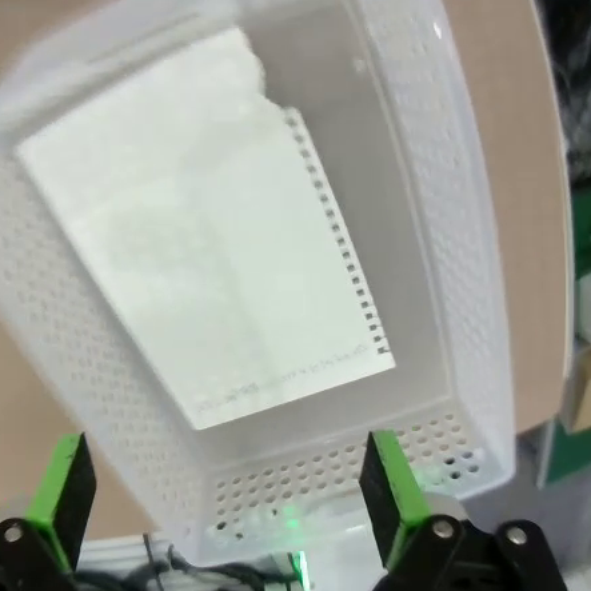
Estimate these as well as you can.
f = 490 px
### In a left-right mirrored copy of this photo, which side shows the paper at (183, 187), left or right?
Right

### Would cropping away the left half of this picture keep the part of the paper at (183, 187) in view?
No

